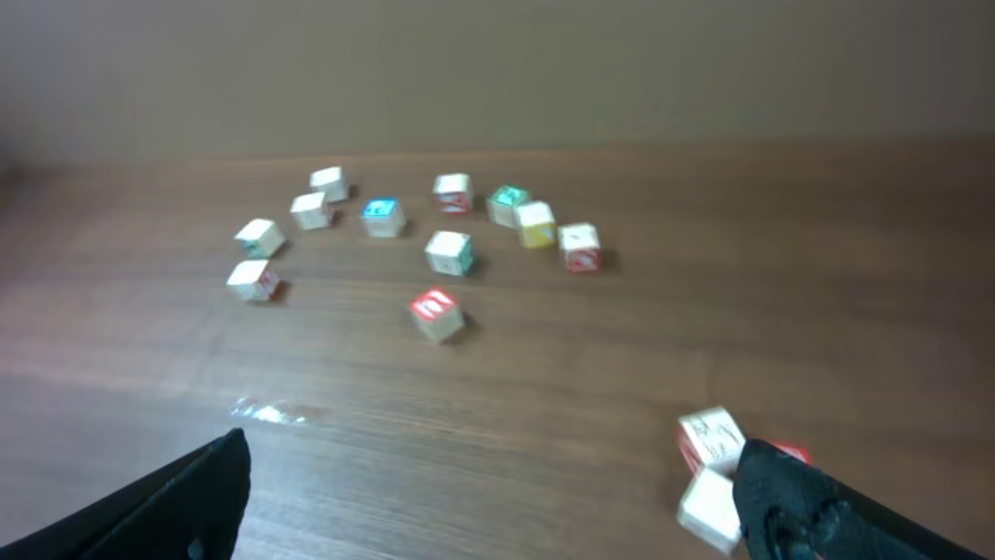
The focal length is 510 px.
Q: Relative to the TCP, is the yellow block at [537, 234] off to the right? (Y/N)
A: Y.
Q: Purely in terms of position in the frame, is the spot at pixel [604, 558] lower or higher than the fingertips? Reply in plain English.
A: In the frame, the spot at pixel [604, 558] appears lower than the fingertips.
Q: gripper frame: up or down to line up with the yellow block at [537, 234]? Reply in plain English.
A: The gripper should go down.
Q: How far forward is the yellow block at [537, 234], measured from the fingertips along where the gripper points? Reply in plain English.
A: About 38.8 centimeters along the axis.
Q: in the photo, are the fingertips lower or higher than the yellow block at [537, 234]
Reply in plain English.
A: In the photo, the fingertips appear lower than the yellow block at [537, 234].
